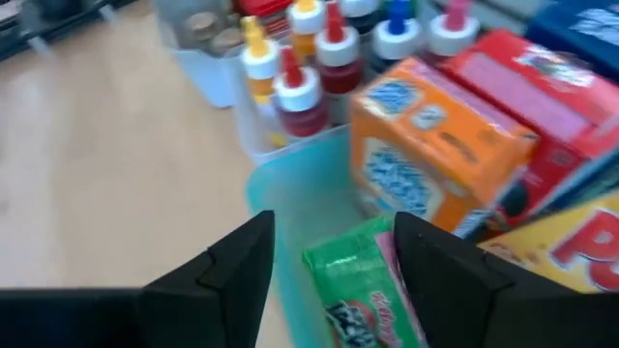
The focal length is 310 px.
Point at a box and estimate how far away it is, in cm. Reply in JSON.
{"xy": [441, 150], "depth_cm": 12.5}
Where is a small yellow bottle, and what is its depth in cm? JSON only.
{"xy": [304, 24], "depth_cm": 23.8}
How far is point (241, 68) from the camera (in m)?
0.282
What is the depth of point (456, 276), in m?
0.069
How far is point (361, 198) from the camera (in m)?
0.216
